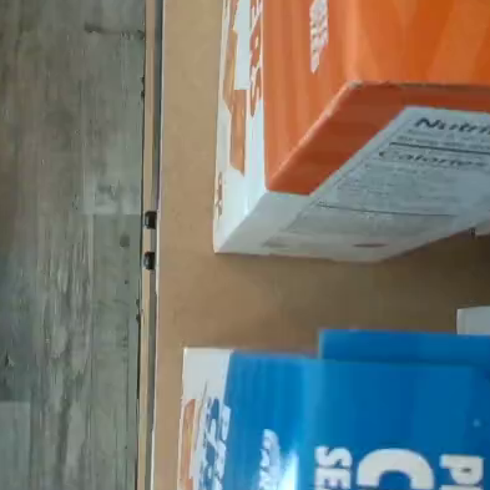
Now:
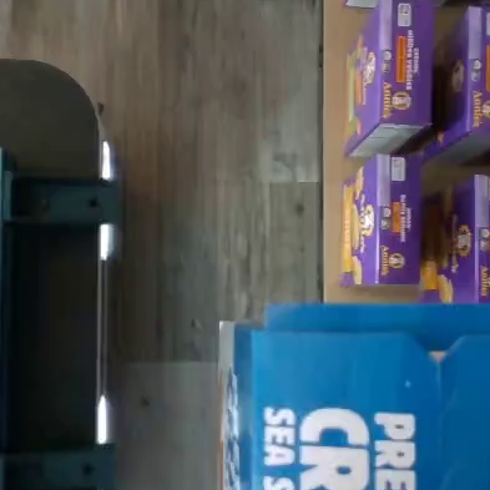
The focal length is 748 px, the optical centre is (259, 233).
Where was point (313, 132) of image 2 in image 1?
[140, 164]
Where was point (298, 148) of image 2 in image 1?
[124, 181]
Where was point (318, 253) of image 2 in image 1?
[143, 286]
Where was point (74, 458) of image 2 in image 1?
out of view
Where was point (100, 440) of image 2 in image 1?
out of view
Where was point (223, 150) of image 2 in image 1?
[45, 181]
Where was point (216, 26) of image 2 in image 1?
[39, 57]
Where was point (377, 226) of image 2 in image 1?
hidden
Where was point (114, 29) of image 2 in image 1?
out of view
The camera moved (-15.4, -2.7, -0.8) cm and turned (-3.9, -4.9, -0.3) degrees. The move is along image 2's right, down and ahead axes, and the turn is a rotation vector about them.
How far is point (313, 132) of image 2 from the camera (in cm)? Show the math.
Same point in image 1: (140, 164)
Lens distortion: small
Without the rotation = (140, 164) rotated by (3.9, 4.9, 0.3) degrees = (205, 113)
Disparity in x = 205 - 313 = -108 px
Pixels from centre = 205 - 259 = -54 px
Depth = (focal length · move right - pixels from centre · move ahead) / disparity = (748 · (-15.4) - (-54) · (-0.8)) / (-108) = (-11519.2 - 43.2) / (-108) = -11562.4 / (-108) = 107.1 cm
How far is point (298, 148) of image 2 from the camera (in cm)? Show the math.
Same point in image 1: (124, 181)
Lens distortion: small
Without the rotation = (124, 181) rotated by (3.9, 4.9, 0.3) degrees = (189, 130)
Disparity in x = 189 - 298 = -109 px
Pixels from centre = 189 - 259 = -70 px
Depth = (focal length · move right - pixels from centre · move ahead) / disparity = (748 · (-15.4) - (-70) · (-0.8)) / (-109) = (-11519.2 - 56) / (-109) = -11575.2 / (-109) = 106.2 cm
